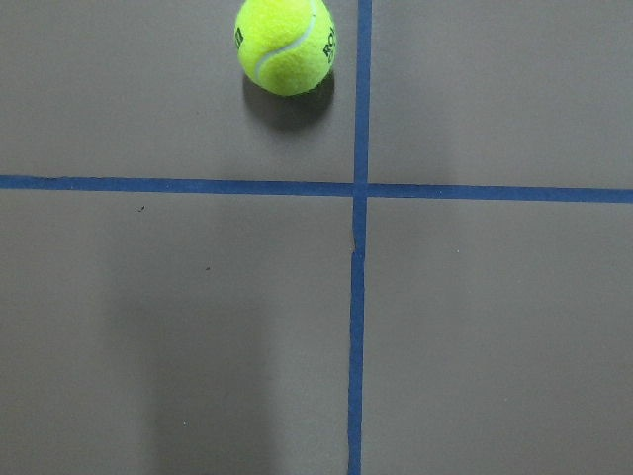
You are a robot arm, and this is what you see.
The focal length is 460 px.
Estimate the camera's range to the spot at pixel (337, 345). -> 13.0 inches
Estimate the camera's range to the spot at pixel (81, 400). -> 13.0 inches
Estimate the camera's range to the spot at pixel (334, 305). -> 13.1 inches
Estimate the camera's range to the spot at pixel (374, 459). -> 13.0 inches
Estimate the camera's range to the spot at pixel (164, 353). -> 13.0 inches
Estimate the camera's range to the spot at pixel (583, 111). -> 13.2 inches
